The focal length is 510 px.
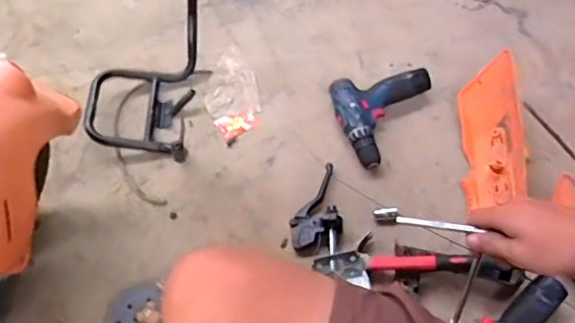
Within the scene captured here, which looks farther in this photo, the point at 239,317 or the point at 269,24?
the point at 269,24

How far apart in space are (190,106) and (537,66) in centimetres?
70.5

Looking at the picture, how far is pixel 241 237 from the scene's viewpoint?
34.42 inches

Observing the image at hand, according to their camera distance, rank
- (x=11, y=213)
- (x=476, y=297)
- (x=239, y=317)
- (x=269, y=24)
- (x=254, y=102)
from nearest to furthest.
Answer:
(x=239, y=317), (x=11, y=213), (x=476, y=297), (x=254, y=102), (x=269, y=24)

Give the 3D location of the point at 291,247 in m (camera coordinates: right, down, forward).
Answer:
(0.006, 0.141, 0.840)

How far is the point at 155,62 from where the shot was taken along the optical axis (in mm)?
1072

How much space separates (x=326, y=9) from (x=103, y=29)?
49.0 centimetres

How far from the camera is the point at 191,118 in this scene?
985mm

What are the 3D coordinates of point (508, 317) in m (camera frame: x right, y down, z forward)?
(0.320, 0.225, 0.743)

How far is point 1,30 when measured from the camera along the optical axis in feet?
3.746

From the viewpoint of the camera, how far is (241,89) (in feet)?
3.352

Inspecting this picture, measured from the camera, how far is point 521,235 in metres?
0.470

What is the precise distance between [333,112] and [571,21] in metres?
0.570

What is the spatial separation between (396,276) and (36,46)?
87.9 cm

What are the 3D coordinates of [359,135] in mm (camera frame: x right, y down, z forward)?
(128, -46, 911)

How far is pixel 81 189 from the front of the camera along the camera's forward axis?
91.9 cm

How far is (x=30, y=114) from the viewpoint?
641 millimetres

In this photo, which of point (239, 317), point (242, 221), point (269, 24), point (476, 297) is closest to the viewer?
point (239, 317)

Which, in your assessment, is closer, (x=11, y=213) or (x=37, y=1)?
(x=11, y=213)

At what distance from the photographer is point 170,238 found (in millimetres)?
872

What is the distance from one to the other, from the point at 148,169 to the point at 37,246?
22.2 centimetres

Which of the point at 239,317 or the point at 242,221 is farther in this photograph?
the point at 242,221

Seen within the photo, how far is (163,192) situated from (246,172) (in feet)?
0.494
